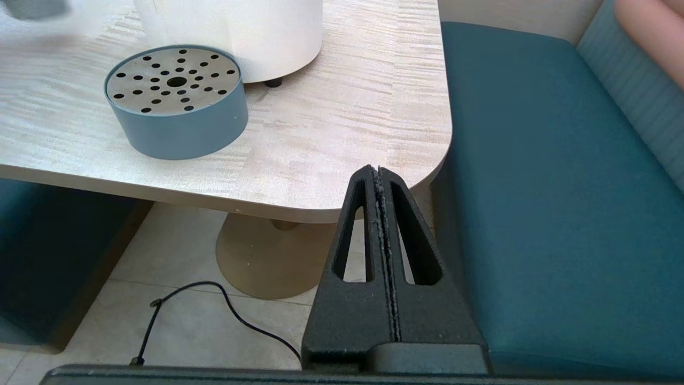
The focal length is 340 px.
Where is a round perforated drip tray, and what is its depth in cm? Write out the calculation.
Pixel: (177, 79)
Edges: (107, 81), (239, 81)
Size in the image = 239 - 107 = 132 px
True size ≈ 11.7 cm
Distance = focal length * true size / size in the image = 340 * 11.7 / 132 = 30.1 cm
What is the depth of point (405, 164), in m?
0.322
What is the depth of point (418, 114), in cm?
36.6
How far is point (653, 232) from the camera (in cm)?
63.4
